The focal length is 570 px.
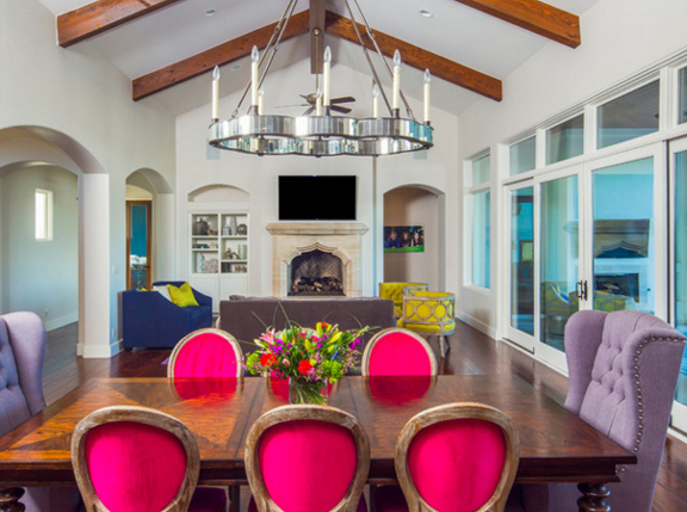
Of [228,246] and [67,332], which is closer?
[67,332]

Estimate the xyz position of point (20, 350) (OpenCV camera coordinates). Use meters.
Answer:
(-1.42, 0.41, 2.47)

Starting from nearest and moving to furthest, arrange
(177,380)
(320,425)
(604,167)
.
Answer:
(320,425)
(177,380)
(604,167)

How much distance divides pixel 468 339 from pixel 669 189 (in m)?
3.98

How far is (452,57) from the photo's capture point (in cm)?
729

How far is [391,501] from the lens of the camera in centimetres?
208

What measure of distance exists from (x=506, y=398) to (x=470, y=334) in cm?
573

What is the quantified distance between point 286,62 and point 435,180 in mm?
3112

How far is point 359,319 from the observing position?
18.2 ft

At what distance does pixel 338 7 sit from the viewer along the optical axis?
717 cm

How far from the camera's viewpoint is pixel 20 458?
176 centimetres

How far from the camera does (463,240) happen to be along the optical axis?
9.34 meters

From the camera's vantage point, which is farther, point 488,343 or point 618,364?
point 488,343

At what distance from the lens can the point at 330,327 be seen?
7.49ft

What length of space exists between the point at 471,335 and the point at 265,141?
222 inches

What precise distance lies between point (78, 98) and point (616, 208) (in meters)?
5.15

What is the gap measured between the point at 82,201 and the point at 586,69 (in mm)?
5429

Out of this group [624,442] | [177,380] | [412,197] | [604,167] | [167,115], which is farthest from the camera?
[412,197]

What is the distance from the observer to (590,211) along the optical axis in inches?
206

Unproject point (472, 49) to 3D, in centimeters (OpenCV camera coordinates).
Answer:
(154, -246, 675)

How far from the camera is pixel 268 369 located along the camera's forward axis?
221 cm

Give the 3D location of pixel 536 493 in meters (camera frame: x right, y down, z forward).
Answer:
(0.68, 0.84, 2.09)

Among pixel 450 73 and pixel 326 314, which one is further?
pixel 450 73
